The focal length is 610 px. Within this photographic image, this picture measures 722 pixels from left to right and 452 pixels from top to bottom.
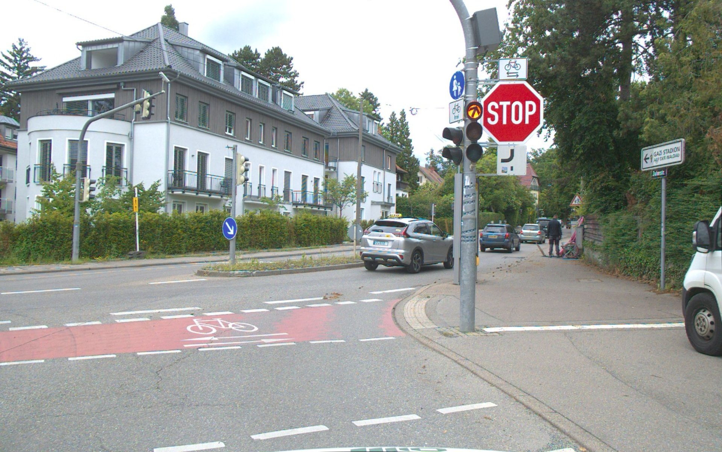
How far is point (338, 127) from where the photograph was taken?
60555mm

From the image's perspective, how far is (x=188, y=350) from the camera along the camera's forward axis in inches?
284

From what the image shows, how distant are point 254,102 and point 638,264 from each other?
103ft

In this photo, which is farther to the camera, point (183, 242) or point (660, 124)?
point (183, 242)

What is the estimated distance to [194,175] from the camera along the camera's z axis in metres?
37.4

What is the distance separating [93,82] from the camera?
36.9 metres

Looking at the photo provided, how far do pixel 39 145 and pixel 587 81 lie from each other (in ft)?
98.6

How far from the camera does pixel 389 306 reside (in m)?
11.7

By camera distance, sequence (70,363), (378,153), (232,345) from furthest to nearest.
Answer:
(378,153), (232,345), (70,363)

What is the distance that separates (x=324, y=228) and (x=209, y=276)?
21875mm

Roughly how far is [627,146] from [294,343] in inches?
604

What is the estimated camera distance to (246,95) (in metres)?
43.2

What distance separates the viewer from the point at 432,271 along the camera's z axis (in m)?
19.5

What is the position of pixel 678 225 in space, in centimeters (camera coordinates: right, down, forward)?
(695, 6, 1357)

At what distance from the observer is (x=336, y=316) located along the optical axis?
1012 cm

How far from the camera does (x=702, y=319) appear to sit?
7.54 m

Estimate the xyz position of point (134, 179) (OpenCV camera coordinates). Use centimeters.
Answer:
(-1372, -244, 3587)

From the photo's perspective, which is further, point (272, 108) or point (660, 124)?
point (272, 108)

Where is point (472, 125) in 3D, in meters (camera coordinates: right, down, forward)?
(1.52, -1.34, 8.80)

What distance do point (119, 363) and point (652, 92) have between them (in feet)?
42.2

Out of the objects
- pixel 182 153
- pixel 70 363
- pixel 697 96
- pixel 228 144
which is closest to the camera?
pixel 70 363

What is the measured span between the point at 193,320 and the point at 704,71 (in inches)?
503

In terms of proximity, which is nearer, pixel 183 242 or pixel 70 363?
pixel 70 363
